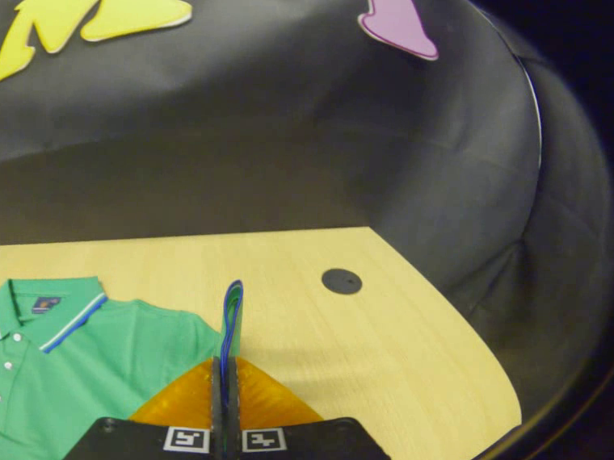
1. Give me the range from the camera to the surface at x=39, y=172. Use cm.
19.5 cm
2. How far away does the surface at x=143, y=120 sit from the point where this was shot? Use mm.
227 mm
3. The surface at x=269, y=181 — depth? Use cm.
35.2 cm
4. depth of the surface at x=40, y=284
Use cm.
18.5 cm
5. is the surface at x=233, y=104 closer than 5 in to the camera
No
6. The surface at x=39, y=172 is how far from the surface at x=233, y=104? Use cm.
28.3 cm
